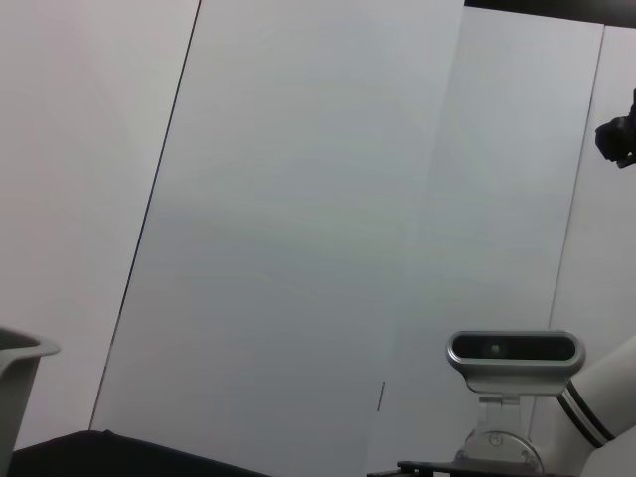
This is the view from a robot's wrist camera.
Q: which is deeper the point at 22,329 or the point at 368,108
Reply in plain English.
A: I think the point at 368,108.
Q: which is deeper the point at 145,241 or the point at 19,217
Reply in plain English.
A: I think the point at 145,241.
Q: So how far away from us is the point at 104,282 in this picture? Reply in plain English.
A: That's 77.5 centimetres.
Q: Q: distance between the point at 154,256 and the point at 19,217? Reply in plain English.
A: They're about 25.2 centimetres apart.
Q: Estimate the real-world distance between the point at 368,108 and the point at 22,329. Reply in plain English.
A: Approximately 52.0 centimetres.
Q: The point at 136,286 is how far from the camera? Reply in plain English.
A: I'd estimate 83.4 centimetres.
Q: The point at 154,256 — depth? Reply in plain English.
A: About 83.8 centimetres.
